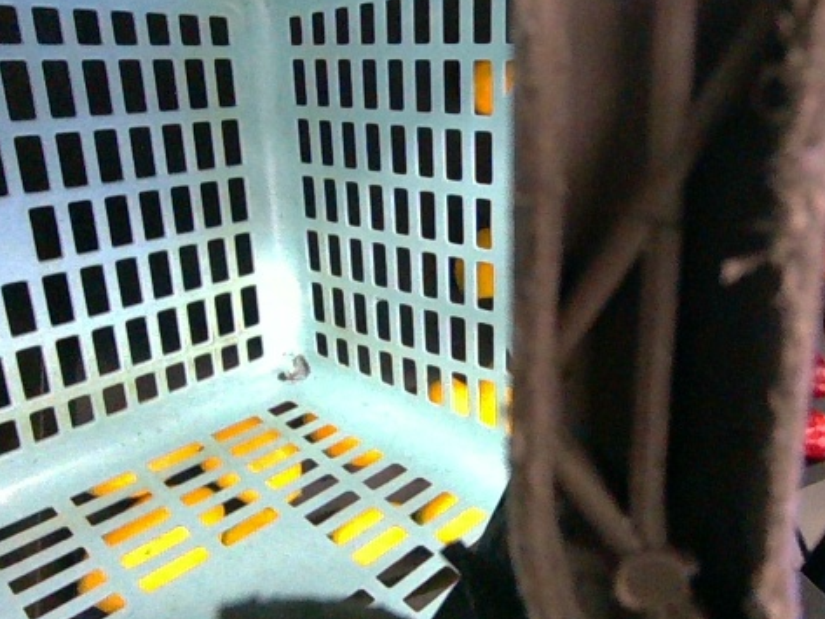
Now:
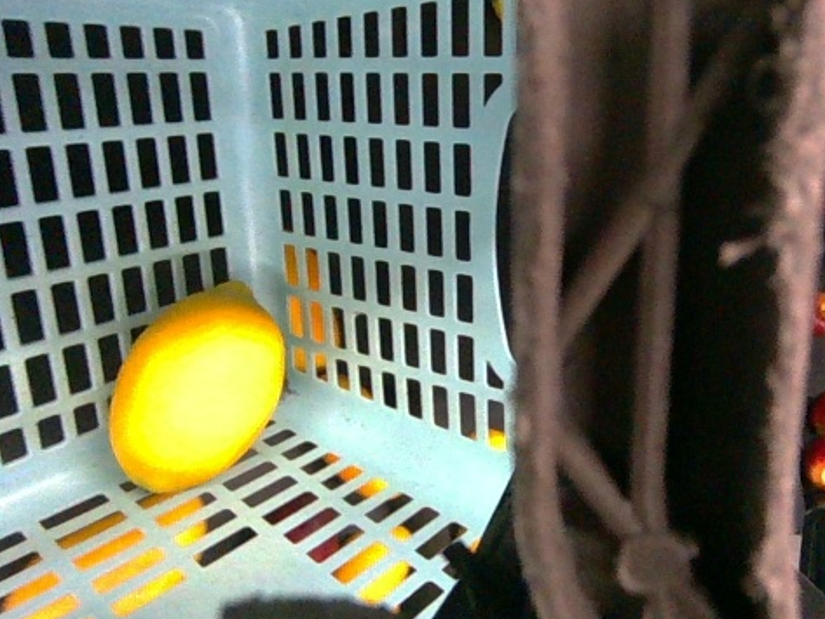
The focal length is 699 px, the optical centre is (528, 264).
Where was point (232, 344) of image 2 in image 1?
moved
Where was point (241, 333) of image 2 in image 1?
moved
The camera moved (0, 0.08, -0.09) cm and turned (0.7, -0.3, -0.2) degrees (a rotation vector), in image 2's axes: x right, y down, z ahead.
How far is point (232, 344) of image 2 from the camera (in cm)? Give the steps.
Match in image 1: it moved, so can't triangulate
Depth ≈ 28.7 cm
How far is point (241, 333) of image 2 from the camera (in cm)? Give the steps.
Match in image 1: it moved, so can't triangulate
Depth ≈ 29.2 cm
